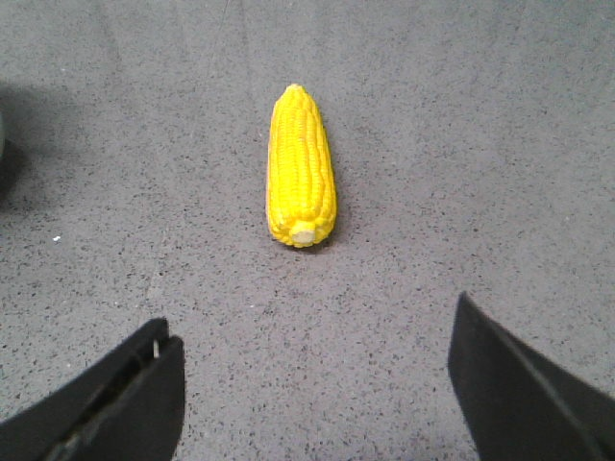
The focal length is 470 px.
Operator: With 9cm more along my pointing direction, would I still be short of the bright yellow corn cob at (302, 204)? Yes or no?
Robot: Yes
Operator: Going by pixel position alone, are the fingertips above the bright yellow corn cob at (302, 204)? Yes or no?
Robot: No
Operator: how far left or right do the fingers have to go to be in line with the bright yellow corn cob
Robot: Left by 0.6cm
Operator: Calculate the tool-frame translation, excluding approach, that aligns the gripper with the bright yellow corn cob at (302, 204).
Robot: Left by 0.6cm and down by 3.3cm
